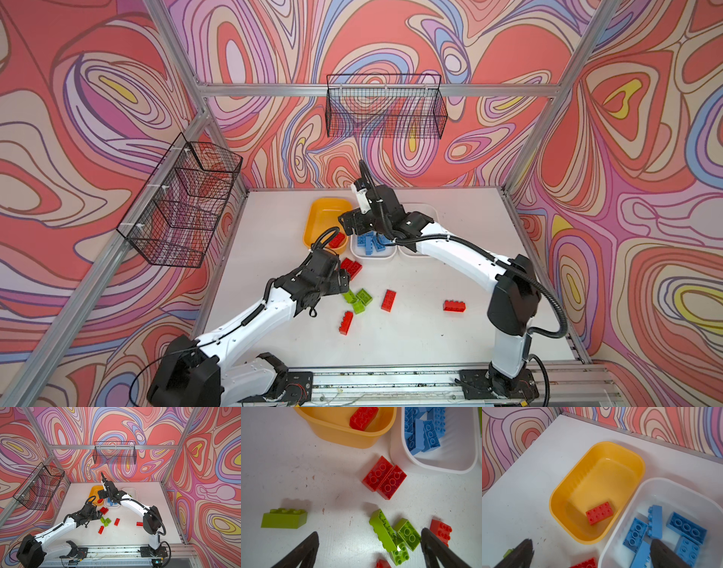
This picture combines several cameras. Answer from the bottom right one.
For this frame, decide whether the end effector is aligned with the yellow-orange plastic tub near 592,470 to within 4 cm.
no
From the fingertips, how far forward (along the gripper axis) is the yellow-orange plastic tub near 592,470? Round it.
12 in
